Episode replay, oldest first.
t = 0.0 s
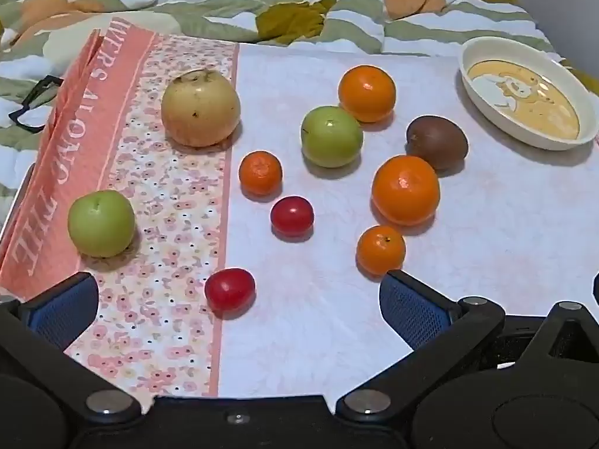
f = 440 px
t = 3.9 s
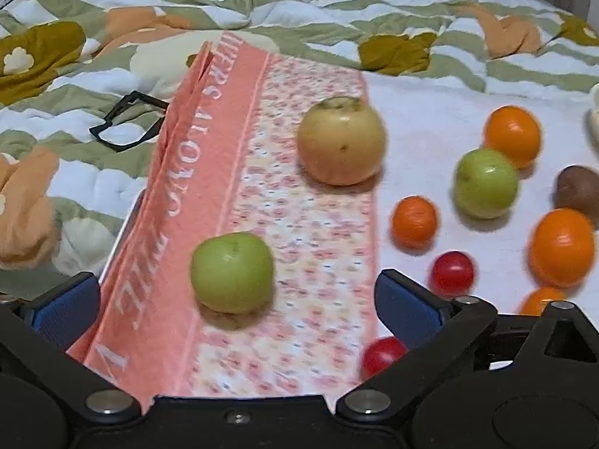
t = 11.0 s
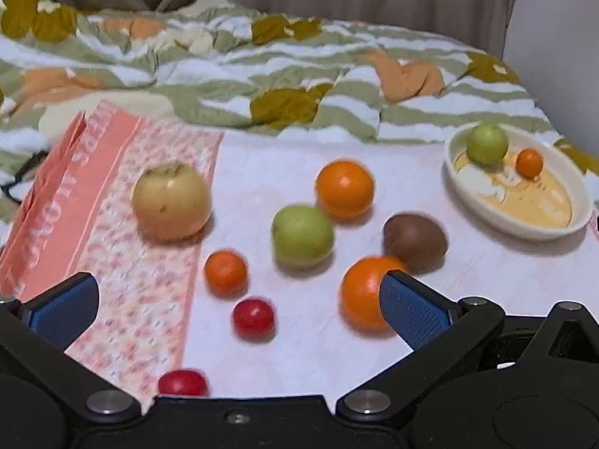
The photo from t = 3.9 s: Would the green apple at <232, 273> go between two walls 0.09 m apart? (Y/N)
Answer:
Y
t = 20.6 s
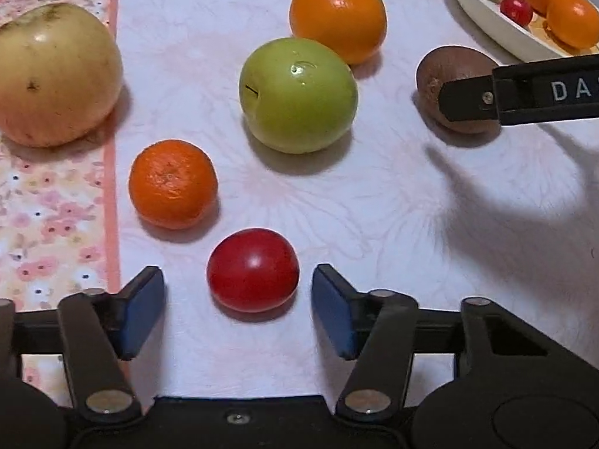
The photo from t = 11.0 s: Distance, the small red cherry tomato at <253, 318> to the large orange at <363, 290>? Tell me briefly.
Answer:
0.084 m or so.
